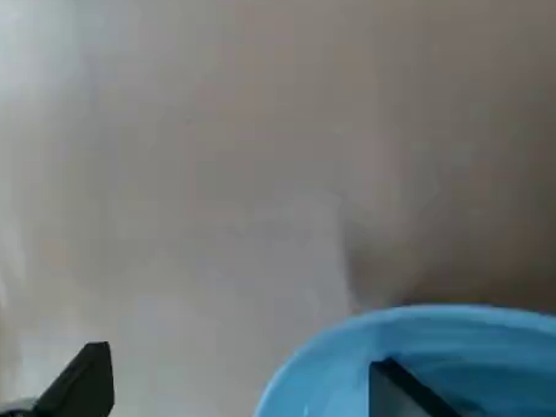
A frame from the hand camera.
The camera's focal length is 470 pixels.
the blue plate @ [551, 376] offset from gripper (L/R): 3 in right.
